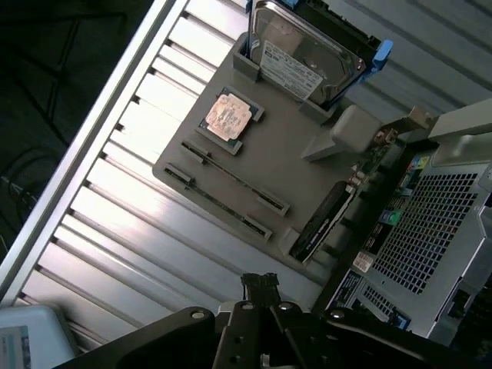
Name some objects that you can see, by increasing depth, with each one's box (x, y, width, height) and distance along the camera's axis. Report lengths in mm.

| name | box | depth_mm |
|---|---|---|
| silver desktop computer case | [345, 159, 147, 185] | 236 |
| light blue plastic device | [0, 305, 77, 64] | 336 |
| computer processor chip | [205, 94, 47, 47] | 347 |
| gray plastic tray | [153, 35, 204, 215] | 362 |

